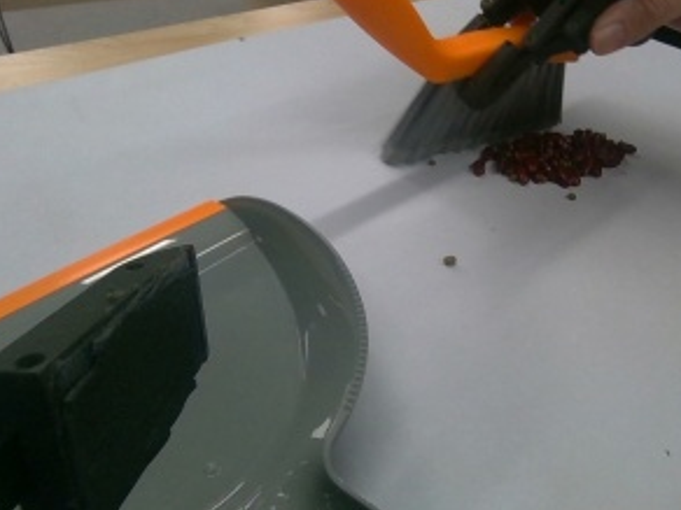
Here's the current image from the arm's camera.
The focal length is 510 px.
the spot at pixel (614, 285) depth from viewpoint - 24.6 cm
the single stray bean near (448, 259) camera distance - 25.3 cm
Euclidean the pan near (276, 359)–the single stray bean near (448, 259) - 10.1 cm
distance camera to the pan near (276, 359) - 20.5 cm
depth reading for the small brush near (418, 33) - 23.9 cm
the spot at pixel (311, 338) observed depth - 20.6 cm
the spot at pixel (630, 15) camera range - 23.7 cm
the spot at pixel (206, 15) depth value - 159.2 cm
